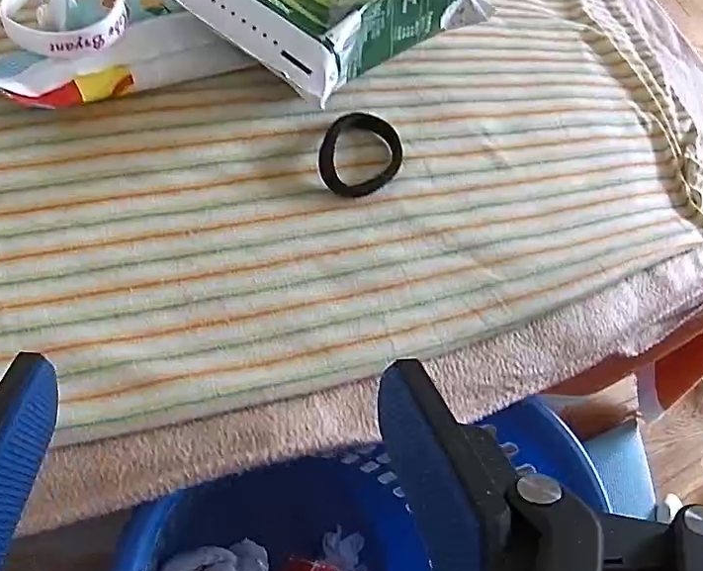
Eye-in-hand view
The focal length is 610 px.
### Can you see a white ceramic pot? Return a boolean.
False

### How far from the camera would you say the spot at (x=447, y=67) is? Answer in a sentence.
The camera is 11.6 inches from the spot at (x=447, y=67).

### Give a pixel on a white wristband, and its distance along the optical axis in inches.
(x=62, y=12), 8.4 inches

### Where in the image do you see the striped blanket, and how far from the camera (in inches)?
(x=112, y=220), 8.1 inches

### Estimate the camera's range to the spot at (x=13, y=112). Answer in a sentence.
I'd say 8.0 inches.

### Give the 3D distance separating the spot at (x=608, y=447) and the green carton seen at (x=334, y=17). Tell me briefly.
Looks like 21.9 inches.

